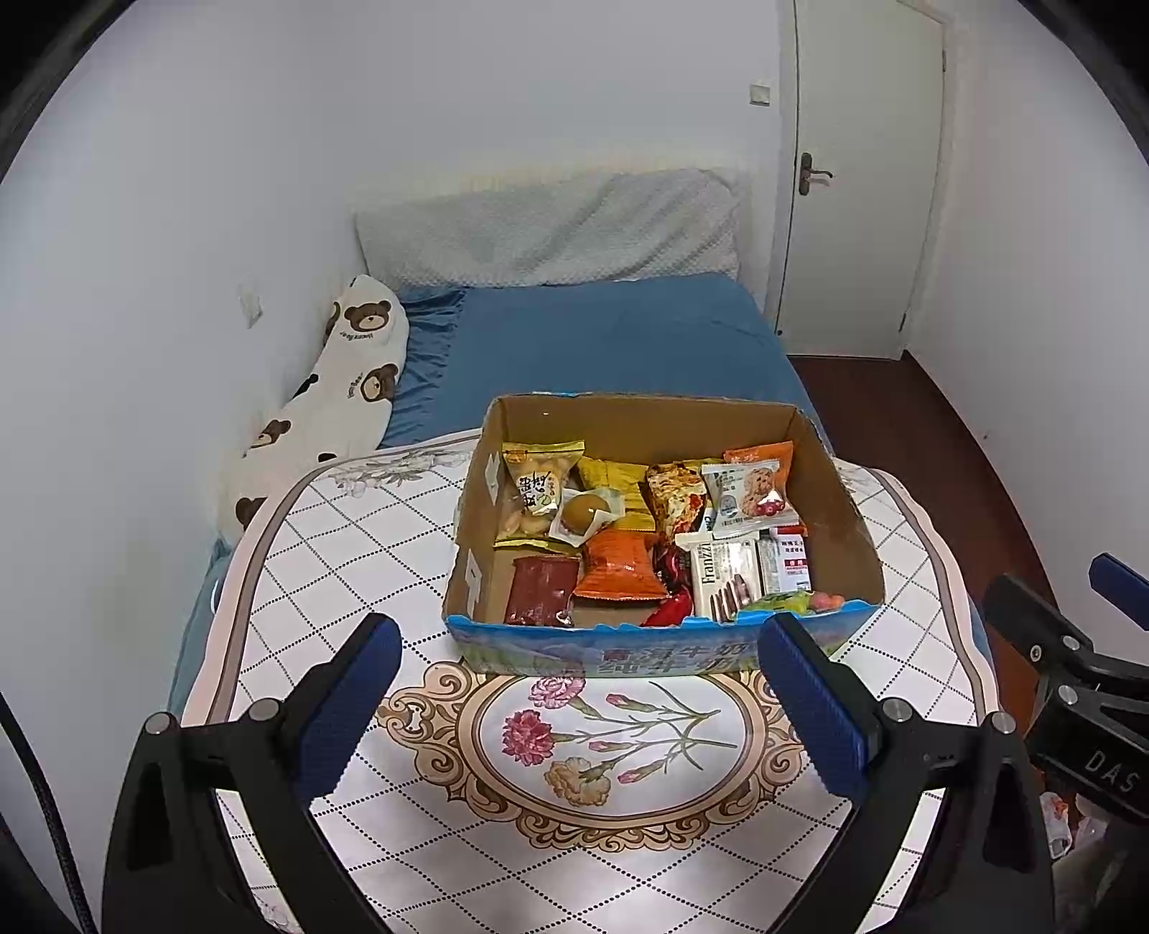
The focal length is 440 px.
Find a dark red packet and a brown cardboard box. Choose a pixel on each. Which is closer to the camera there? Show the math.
Dark red packet: pixel (544, 582), depth ≈ 39.8 cm
Brown cardboard box: pixel (640, 429), depth ≈ 46.0 cm
Comparison: 39.8 < 46.0
Answer: dark red packet
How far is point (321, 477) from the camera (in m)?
0.505
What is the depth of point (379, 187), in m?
1.287
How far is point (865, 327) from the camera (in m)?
1.733
